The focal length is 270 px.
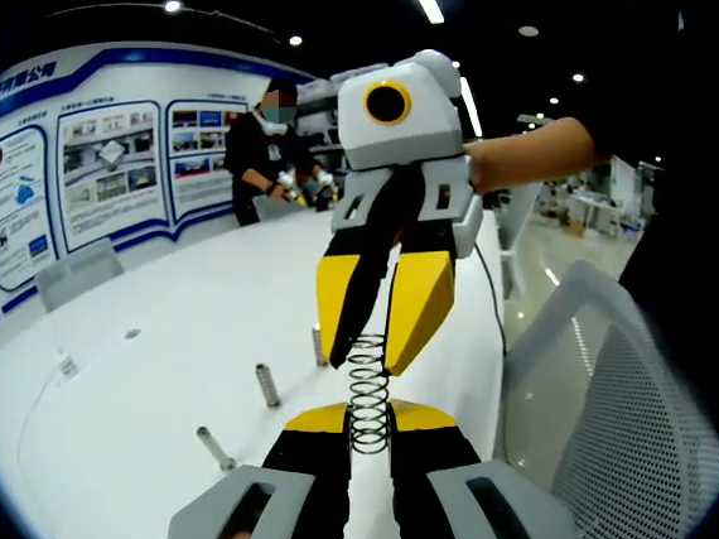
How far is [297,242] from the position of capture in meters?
0.91

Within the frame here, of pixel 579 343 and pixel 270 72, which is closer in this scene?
pixel 579 343

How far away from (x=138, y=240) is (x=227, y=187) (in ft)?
3.38

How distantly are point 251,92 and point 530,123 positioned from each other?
5.28 m

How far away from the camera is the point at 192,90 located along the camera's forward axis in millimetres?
1647

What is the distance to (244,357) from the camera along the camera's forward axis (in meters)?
0.34

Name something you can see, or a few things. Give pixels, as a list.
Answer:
- small steel spring (366, 391)
- mesh chair (631, 437)

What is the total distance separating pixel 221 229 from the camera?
7.645 feet

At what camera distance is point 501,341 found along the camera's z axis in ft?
1.12

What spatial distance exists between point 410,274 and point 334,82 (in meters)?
2.77

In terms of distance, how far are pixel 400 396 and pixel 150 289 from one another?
70.3 centimetres

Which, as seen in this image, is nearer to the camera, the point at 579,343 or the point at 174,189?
the point at 579,343

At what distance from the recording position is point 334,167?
2945 millimetres

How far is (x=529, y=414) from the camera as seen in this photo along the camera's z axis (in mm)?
223

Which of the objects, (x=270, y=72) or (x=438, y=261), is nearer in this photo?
(x=438, y=261)

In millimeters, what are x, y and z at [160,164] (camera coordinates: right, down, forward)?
(-1624, -873, 1620)

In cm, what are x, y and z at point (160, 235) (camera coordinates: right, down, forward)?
(-164.5, -29.6, 175.8)

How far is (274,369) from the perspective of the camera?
317mm
